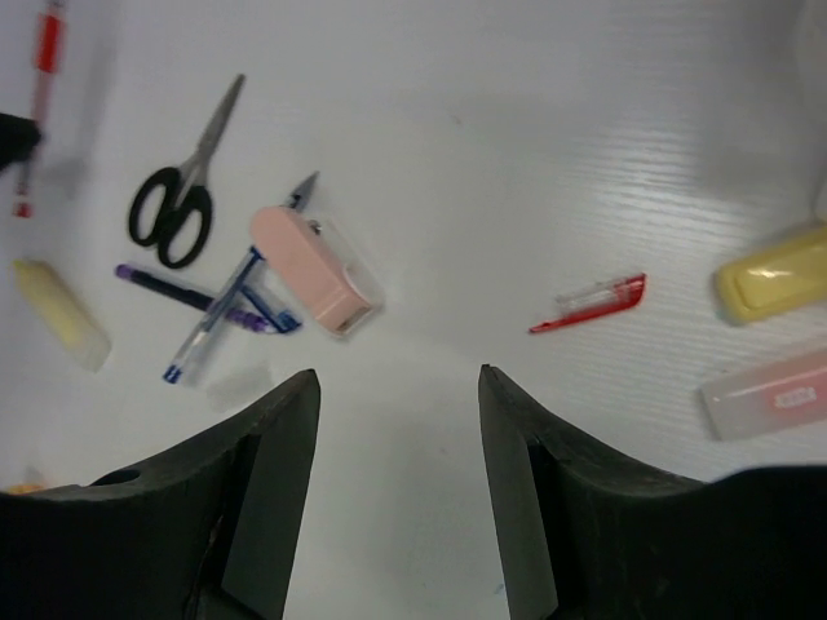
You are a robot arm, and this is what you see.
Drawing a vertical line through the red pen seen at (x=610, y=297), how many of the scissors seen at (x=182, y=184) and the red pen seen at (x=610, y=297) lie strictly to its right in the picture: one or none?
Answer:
none
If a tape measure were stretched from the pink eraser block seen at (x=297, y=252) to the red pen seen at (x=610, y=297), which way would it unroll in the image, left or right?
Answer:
right
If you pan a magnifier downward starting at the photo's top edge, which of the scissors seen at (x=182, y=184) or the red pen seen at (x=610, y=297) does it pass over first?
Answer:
the scissors
